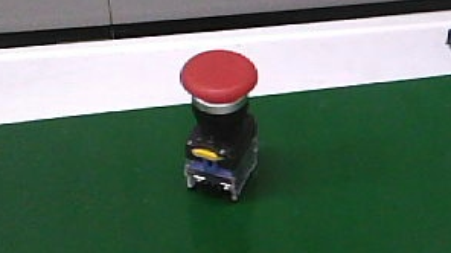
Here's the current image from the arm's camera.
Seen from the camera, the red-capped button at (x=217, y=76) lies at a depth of 36.1 centimetres.
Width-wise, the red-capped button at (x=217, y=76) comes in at 3.7 centimetres.
